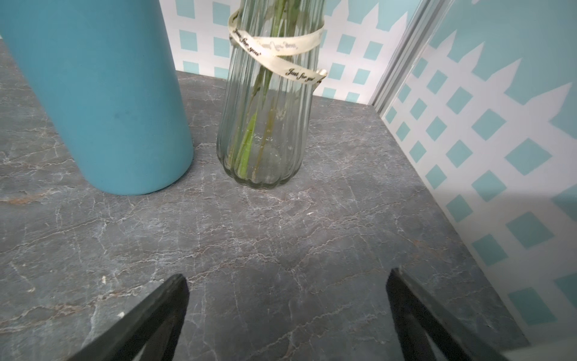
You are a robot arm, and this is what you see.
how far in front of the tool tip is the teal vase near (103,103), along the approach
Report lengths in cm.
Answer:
8.5 centimeters
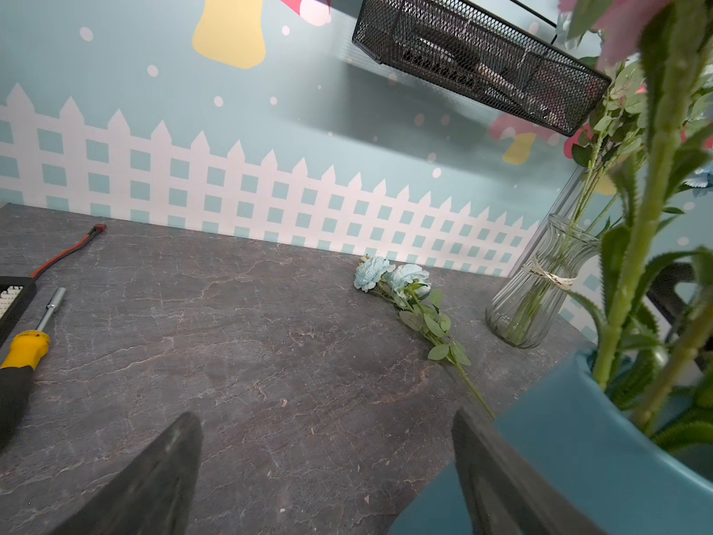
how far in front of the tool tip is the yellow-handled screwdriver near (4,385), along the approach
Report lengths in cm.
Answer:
10.2 centimeters
